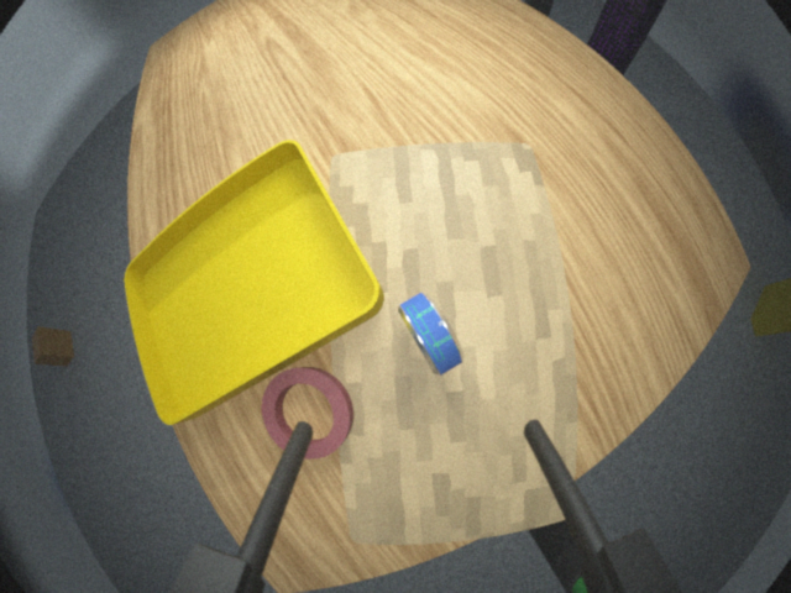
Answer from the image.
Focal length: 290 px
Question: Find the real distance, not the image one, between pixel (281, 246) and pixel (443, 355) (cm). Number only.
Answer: 26

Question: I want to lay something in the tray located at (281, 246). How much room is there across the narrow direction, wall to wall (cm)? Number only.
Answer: 27

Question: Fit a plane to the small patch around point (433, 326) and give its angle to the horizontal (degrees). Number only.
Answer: 5

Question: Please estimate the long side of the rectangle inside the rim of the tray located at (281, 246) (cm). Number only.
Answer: 36

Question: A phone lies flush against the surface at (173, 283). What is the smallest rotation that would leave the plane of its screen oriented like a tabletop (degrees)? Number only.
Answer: 0

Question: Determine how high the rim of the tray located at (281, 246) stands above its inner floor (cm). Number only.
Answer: 4

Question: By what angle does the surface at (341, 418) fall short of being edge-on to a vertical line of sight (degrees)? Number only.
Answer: 89

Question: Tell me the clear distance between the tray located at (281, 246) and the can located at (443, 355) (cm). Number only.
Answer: 2

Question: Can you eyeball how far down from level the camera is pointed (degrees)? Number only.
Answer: 79

